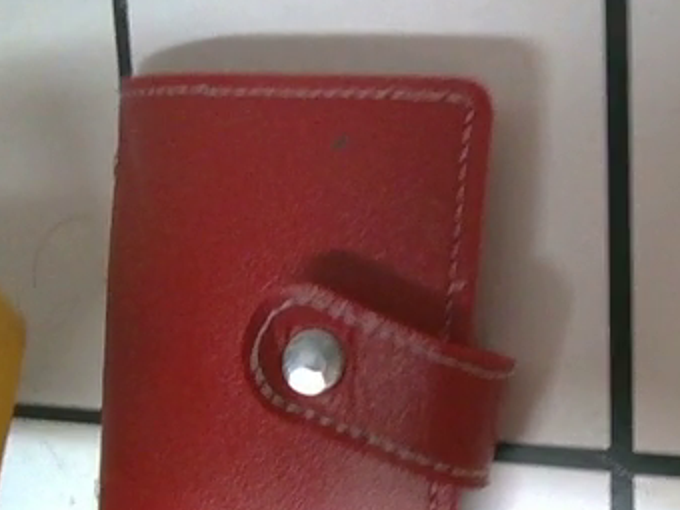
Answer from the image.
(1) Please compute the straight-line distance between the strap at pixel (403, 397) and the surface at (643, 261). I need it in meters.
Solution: Approximately 0.043 meters.
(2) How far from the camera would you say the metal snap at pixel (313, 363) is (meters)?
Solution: Approximately 0.128 meters.
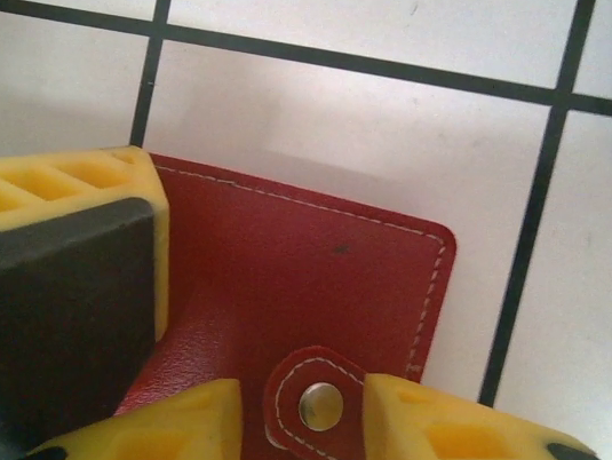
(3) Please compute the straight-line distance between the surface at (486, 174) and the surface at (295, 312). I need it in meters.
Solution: Approximately 0.055 meters.
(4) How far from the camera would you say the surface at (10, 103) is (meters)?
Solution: Approximately 0.121 meters.
